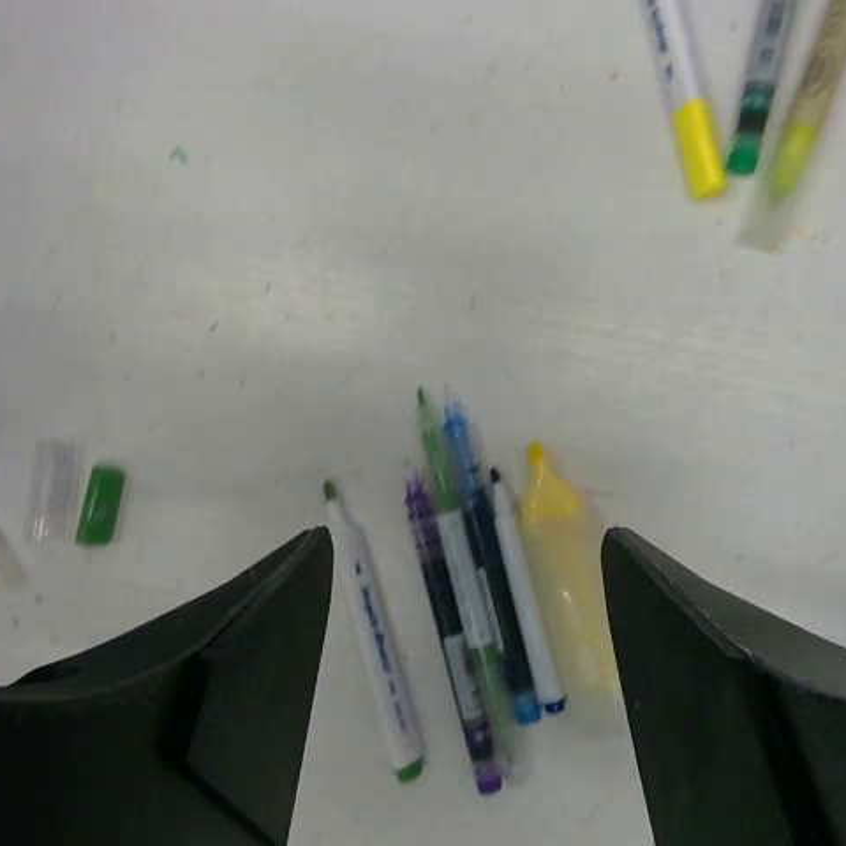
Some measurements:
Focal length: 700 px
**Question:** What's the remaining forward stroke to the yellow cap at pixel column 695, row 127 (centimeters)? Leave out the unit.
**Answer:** 14.4

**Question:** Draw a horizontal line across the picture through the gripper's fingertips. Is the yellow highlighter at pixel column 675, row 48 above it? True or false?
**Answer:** true

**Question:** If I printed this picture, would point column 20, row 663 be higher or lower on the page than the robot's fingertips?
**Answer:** lower

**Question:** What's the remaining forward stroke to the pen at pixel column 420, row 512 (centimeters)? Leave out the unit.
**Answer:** 5.8

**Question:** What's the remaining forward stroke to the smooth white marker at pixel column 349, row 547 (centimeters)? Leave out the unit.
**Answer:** 5.1

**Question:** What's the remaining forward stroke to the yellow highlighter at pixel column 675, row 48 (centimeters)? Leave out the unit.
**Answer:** 16.7

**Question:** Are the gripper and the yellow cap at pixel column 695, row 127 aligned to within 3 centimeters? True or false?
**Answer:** false

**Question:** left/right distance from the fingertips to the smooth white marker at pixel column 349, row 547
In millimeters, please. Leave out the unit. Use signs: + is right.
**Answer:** -44

